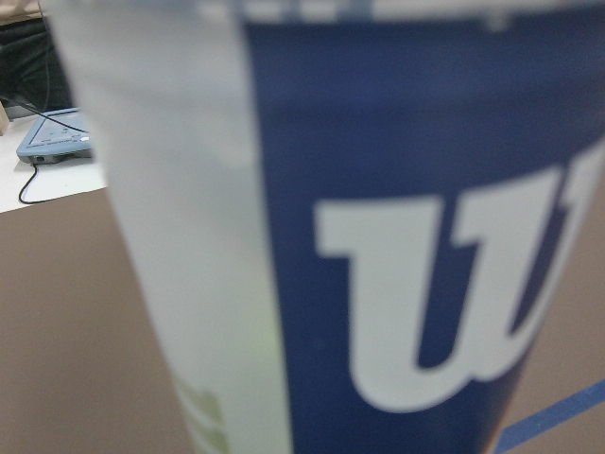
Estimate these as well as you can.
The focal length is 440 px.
Question: What's the distance from my viewpoint to point (509, 15)?
1) 22.3 cm 2) 45.5 cm 3) 11.0 cm
Answer: 3

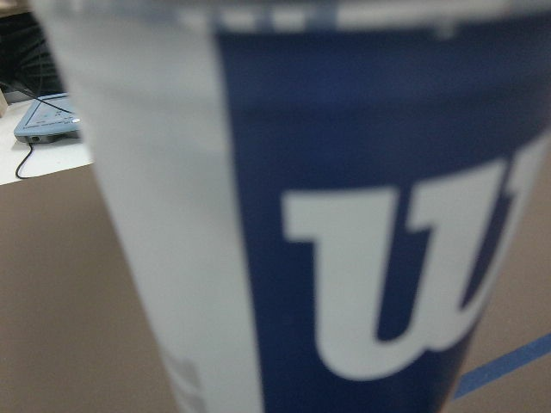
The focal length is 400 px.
Question: What's the distance from my viewpoint to point (372, 348)?
1) 6.6 cm 2) 11.4 cm 3) 3.8 cm 4) 2.2 cm
Answer: 2

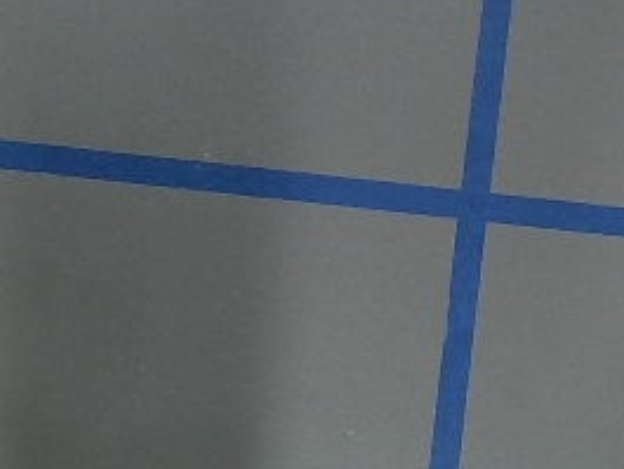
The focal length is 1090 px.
Question: What's the distance from my viewpoint to point (472, 239)?
1) 54.6 cm 2) 37.5 cm
Answer: 2

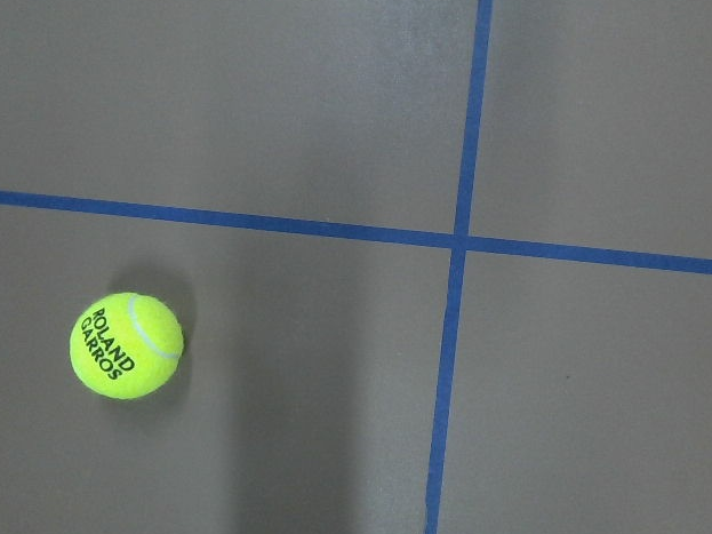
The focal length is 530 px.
Question: What's the distance from my viewpoint to point (487, 129)?
1) 58.7 cm 2) 36.9 cm
Answer: 2

